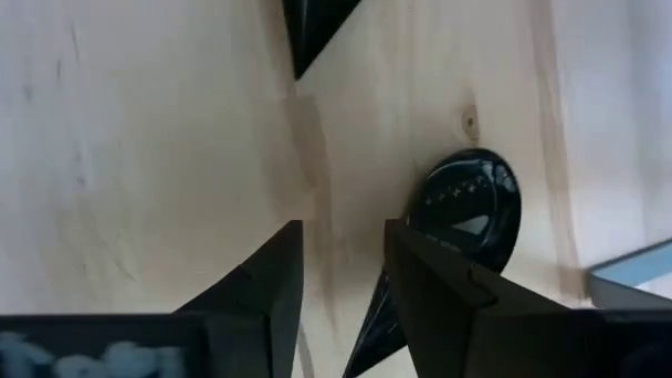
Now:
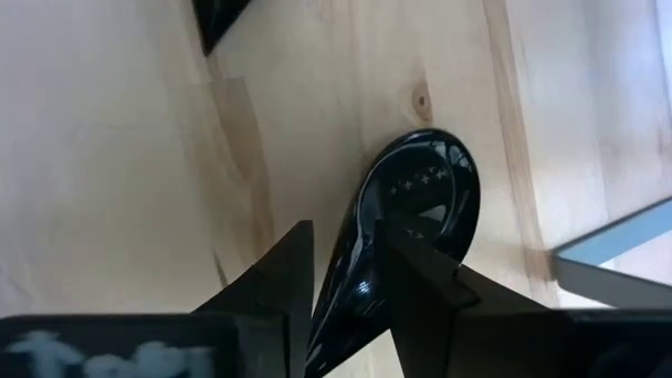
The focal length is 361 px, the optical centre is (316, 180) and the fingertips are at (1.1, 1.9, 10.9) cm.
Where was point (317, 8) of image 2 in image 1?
[382, 35]
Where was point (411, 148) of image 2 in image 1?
[458, 165]
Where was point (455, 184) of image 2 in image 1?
[497, 200]
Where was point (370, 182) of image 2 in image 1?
[420, 197]
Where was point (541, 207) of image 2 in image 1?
[578, 226]
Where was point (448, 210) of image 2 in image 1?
[487, 226]
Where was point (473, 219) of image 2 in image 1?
[513, 236]
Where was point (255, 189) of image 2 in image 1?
[319, 200]
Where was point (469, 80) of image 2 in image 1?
[515, 103]
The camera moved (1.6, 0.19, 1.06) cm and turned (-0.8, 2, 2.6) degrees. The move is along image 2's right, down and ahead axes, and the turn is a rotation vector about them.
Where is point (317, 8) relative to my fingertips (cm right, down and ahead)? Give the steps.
In image 1: (382, 35)
Lens distortion: small
Corrected for the turn = (382, 35) rotated by (0.8, -2, -2.6) degrees = (363, 27)
Shift in x = 363 − 317 = 46 px
Pixels from centre = 363 − 316 = 47 px
Depth = (focal length × move right − pixels from centre × move ahead) ÷ shift = (361 × 1.6 − 47 × 1.06) ÷ 46 = (577.6 − 49.82) ÷ 46 = 527.78 ÷ 46 = 11.5 cm
Right of the camera = (x − centre x) × depth ÷ focal length = (317 − 316) × 11.5 ÷ 361 = 0.0 cm
Down from the camera = (y − centre y) × depth ÷ focal length = (8 − 180) × 11.5 ÷ 361 = -5.5 cm
From the fingertips = (right, down, depth) − fingertips = (0.0, -5.5, 11.5) − (1.1, 1.9, 10.9) = (-1.1, -7.4, 0.6) cm
Between the fingers? no
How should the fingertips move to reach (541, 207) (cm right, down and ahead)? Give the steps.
In image 1: (578, 226)
Lens distortion: small, but the point shifts too little to triangulate reliably
Depth by eye ≈ 15.5 cm
Right of the camera = (x − centre x) × depth ÷ focal length = (541 − 316) × 15.5 ÷ 361 = 9.7 cm
Down from the camera = (y − centre y) × depth ÷ focal length = (207 − 180) × 15.5 ÷ 361 = 1.2 cm
From the fingertips = (right, down, depth) − fingertips = (9.7, 1.2, 15.5) − (1.1, 1.9, 10.9) = (8.6, -0.7, 4.6) cm
Between the fingers? no
